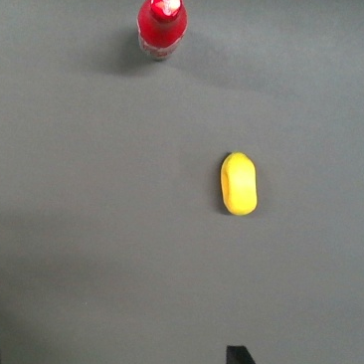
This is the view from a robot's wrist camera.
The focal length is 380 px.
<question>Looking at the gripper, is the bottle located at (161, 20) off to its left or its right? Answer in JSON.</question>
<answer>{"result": "right"}</answer>
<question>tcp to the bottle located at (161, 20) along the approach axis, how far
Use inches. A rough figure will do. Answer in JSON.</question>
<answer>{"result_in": 8}</answer>
